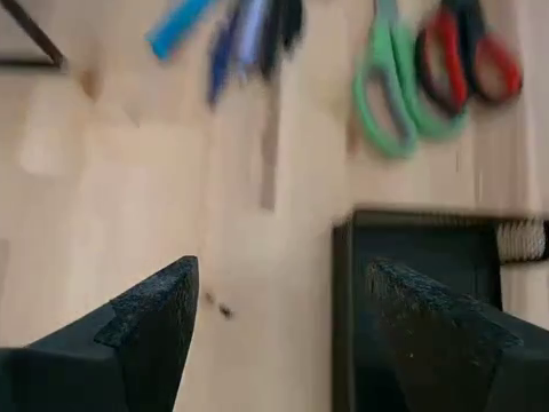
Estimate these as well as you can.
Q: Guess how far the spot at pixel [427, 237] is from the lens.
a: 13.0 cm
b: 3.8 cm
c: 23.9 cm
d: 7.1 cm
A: c
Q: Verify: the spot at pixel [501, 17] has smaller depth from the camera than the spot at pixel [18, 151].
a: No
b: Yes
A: a
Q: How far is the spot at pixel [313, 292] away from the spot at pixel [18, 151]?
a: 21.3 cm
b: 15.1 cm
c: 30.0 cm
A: a
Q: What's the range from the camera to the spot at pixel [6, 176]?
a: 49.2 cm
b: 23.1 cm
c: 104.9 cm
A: b
